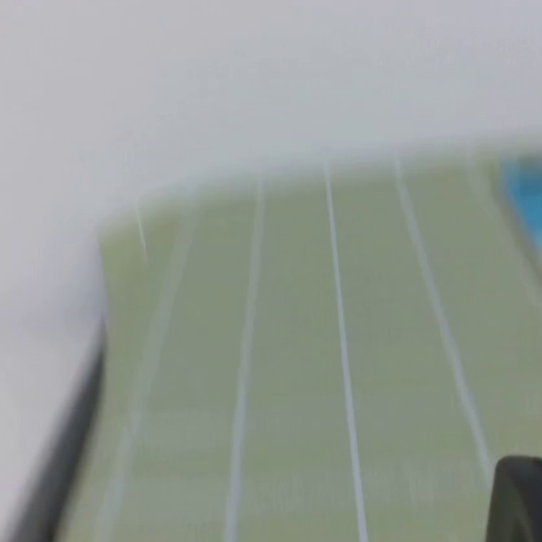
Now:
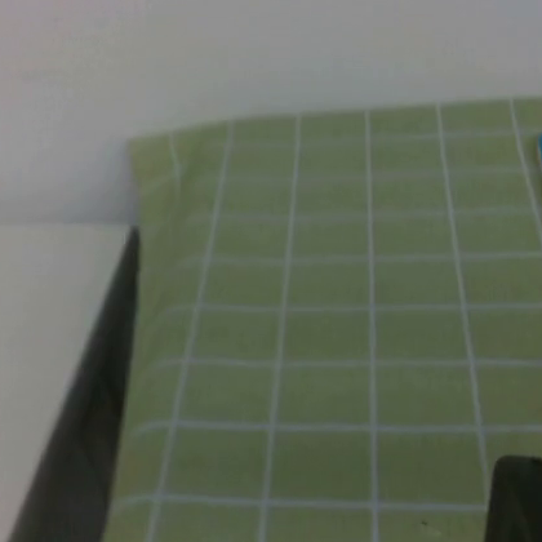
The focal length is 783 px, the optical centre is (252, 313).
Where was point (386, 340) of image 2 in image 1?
[357, 322]
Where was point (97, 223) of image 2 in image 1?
[68, 321]
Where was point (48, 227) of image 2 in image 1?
[17, 327]
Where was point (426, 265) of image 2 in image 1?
[395, 269]
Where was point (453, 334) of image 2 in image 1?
[427, 312]
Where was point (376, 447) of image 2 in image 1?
[349, 400]
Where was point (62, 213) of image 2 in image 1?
[33, 318]
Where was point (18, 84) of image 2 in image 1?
out of view
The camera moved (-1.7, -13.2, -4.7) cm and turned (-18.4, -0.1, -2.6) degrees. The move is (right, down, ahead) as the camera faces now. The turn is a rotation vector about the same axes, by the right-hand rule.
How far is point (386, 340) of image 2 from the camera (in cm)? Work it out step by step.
Match in image 1: (357, 322)
Lens distortion: small
With the camera's turn undone = (357, 322) rotated by (18.4, 0.1, 2.6) degrees = (369, 68)
Shift in y = 68 - 340 = -272 px
Pixels from centre = 68 - 313 = -245 px
Depth = (focal length × move down - pixels from centre × move ahead) / shift = (783 × (-13.2) - (-245) × (-4.7)) / (-272) = (-10335.6 - 1151.5) / (-272) = -11487.1 / (-272) = 42.2 cm
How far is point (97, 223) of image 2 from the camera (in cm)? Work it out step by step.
Match in image 1: (68, 321)
Lens distortion: small
With the camera's turn undone = (68, 321) rotated by (18.4, 0.1, 2.6) degrees = (66, 52)
Shift in y = 52 - 223 = -171 px
Pixels from centre = 52 - 313 = -261 px
Depth = (focal length × move down - pixels from centre × move ahead) / shift = (783 × (-13.2) - (-261) × (-4.7)) / (-171) = (-10335.6 - 1226.7) / (-171) = -11562.3 / (-171) = 67.6 cm
